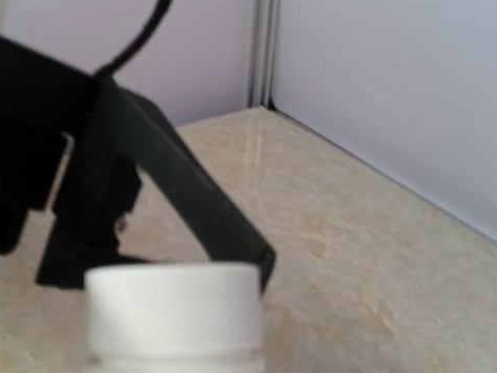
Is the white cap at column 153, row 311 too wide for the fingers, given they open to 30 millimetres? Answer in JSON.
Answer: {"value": false}
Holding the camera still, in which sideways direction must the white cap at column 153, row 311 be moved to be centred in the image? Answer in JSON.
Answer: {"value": "right"}
